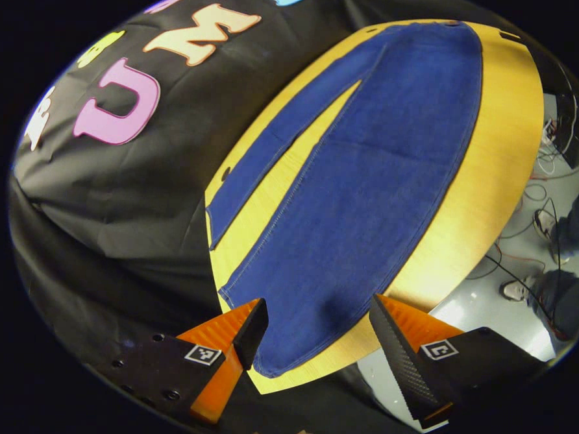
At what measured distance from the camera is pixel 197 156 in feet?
2.012

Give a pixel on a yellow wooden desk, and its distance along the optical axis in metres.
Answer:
(483, 174), 0.107 metres

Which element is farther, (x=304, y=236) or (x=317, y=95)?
(x=317, y=95)

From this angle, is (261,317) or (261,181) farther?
(261,181)

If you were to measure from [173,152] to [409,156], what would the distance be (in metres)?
0.647

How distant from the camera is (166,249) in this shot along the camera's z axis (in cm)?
68.5

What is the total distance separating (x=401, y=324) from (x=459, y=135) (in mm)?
186

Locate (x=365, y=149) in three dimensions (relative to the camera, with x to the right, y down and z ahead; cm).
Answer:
(8.6, -9.0, 21.7)

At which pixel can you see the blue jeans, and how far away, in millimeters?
(380,174), 190 millimeters

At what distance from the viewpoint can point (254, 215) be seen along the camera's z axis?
35.8cm

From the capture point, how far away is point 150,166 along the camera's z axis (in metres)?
0.540

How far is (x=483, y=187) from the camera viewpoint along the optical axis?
10.6cm

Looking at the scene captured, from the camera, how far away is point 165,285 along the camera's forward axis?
58.8 cm

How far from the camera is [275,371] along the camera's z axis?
0.602 ft

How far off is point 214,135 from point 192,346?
67.4 cm

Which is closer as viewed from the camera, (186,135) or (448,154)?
(448,154)

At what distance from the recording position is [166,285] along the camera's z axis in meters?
0.587

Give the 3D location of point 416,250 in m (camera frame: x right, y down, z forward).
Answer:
(0.097, 0.030, 0.137)

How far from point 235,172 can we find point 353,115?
0.353 meters
